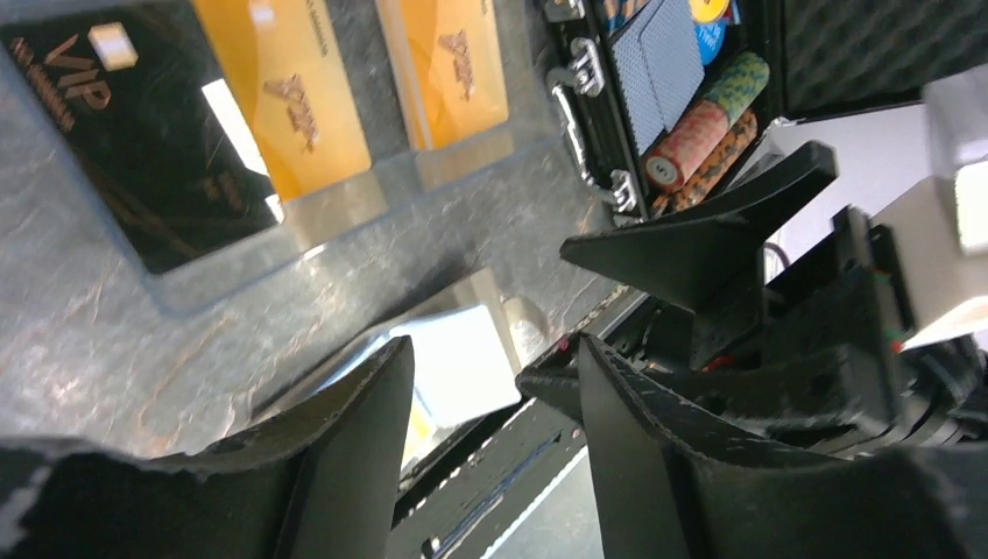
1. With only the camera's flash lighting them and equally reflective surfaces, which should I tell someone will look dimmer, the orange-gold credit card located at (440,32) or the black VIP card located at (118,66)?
the orange-gold credit card
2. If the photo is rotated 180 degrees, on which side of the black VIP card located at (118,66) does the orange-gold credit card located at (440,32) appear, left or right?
left
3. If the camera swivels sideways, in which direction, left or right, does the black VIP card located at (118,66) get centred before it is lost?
left
